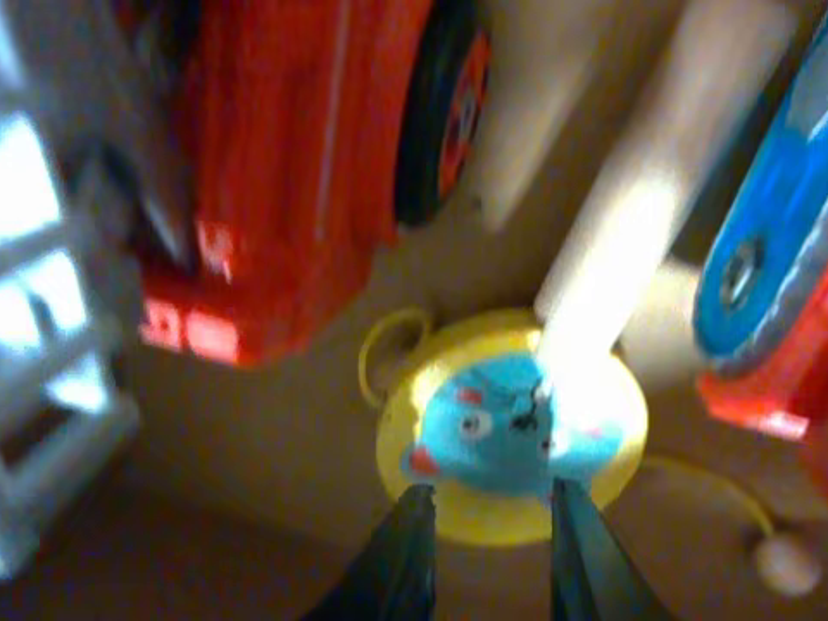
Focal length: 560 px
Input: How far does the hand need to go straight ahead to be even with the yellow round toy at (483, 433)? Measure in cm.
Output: approximately 1.0 centimeters
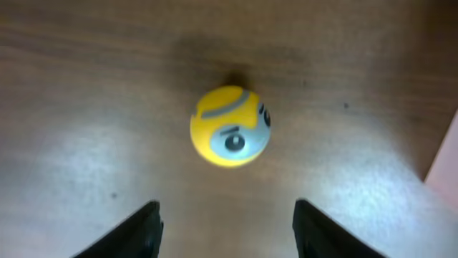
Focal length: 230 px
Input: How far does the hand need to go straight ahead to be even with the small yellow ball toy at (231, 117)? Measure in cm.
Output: approximately 6.5 centimeters
